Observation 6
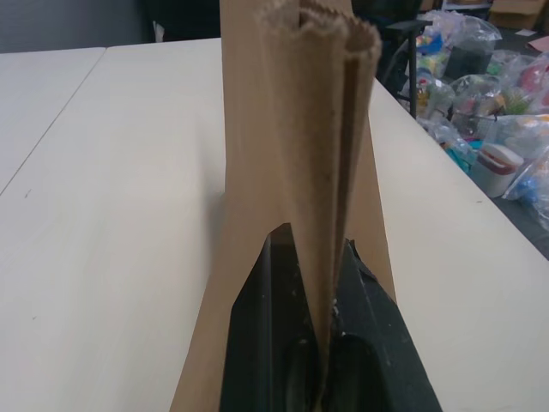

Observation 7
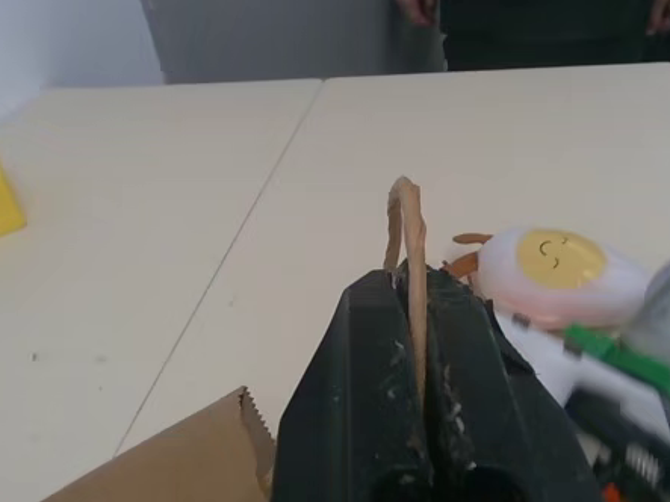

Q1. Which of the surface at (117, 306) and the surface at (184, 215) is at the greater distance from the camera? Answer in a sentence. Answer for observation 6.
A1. My answer is the surface at (184, 215).

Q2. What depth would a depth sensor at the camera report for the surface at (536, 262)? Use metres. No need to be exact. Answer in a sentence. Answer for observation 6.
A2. The depth is 0.23 m.

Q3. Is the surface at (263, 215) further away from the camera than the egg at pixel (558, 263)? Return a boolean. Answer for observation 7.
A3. true

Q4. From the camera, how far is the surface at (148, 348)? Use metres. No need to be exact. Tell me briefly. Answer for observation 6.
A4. Somewhere near 0.19 m.

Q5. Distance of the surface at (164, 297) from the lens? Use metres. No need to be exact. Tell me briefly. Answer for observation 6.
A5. About 0.21 m from the camera.

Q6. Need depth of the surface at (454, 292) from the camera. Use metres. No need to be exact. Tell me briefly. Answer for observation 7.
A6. 0.08 m.

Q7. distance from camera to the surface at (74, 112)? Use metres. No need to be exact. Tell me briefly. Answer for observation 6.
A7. 0.41 m or so.

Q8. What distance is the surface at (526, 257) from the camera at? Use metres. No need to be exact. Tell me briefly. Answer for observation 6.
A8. Around 0.24 m.

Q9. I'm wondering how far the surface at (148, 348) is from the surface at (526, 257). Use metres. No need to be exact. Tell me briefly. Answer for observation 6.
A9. Around 0.25 m.

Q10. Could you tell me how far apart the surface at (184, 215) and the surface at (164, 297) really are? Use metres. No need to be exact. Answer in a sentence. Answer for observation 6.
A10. My estimate is 0.07 m.

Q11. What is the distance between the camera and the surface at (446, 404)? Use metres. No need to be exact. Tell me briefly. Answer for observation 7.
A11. Maybe 0.06 m.

